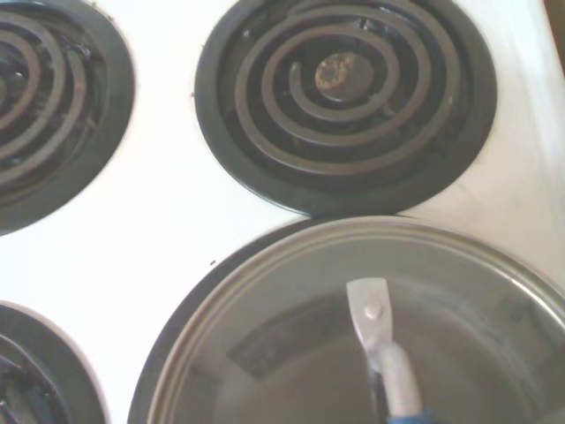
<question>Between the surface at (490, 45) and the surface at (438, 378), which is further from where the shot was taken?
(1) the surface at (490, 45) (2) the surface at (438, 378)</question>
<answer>(1) the surface at (490, 45)</answer>
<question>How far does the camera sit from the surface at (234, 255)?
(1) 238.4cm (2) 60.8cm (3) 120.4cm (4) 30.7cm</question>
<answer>(4) 30.7cm</answer>
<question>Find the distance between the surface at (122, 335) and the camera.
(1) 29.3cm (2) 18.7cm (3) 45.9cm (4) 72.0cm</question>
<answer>(1) 29.3cm</answer>
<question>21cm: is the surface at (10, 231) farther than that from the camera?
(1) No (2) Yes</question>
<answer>(2) Yes</answer>
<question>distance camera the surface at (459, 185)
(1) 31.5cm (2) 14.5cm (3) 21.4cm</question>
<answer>(1) 31.5cm</answer>
